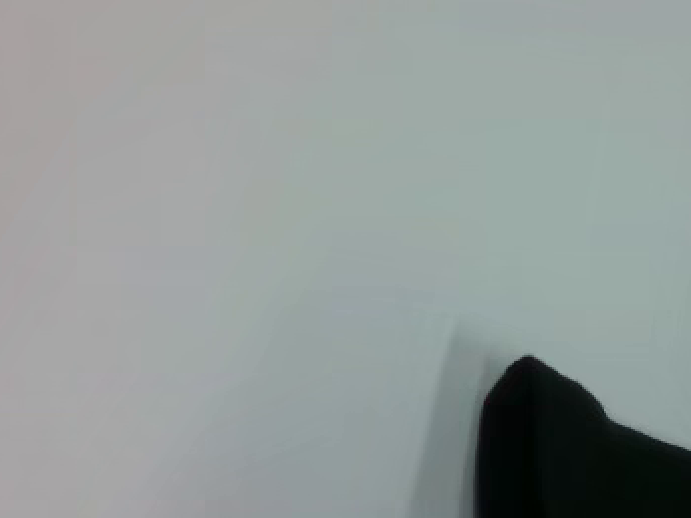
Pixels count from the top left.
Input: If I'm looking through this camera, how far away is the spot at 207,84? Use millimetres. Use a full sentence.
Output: Measured from the camera, the spot at 207,84 is 206mm away.
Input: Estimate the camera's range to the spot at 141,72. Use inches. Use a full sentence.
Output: The range from the camera to the spot at 141,72 is 7.8in.
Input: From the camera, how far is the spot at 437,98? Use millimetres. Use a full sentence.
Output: Looking through the camera, the spot at 437,98 is about 244mm away.
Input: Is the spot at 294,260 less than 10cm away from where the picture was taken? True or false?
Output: false
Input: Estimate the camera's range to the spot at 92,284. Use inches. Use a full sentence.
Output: The depth of the spot at 92,284 is 7.0in.
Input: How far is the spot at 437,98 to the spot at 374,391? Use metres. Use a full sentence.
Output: Measured in 3D, the distance from the spot at 437,98 to the spot at 374,391 is 0.070m.
